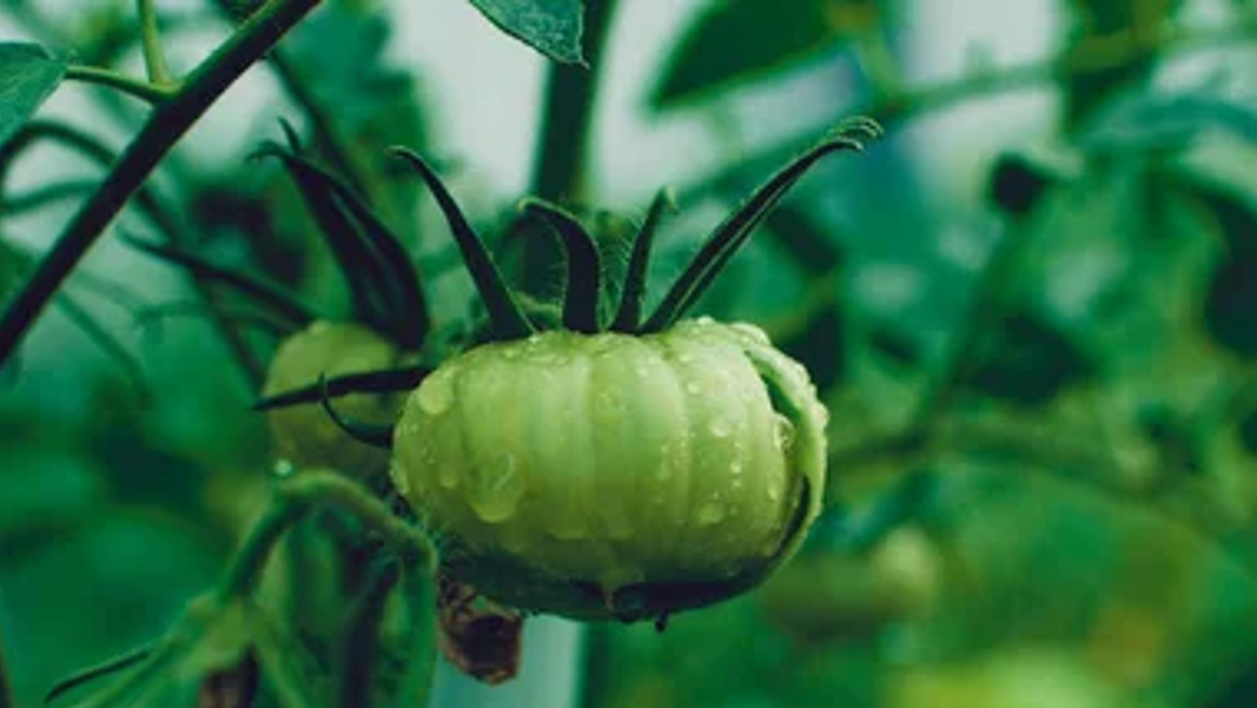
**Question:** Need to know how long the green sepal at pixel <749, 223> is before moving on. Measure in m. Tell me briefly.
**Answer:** It comes to about 0.041 m.

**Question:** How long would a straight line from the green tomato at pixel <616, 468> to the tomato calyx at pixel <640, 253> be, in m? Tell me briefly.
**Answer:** About 0.029 m apart.

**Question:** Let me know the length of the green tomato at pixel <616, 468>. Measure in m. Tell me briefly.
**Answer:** Looks like 0.057 m.

